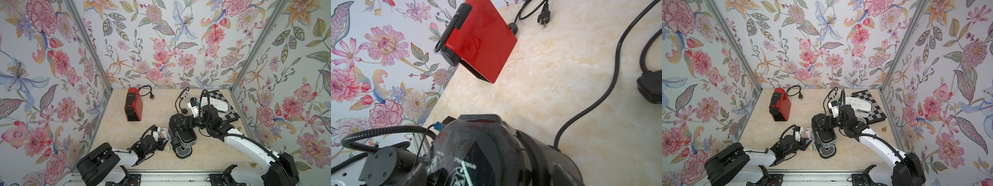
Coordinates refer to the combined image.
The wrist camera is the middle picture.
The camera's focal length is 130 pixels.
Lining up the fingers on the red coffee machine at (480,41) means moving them 2.9 cm left and 6.6 cm up.
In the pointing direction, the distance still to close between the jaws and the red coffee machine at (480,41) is 35.8 cm.
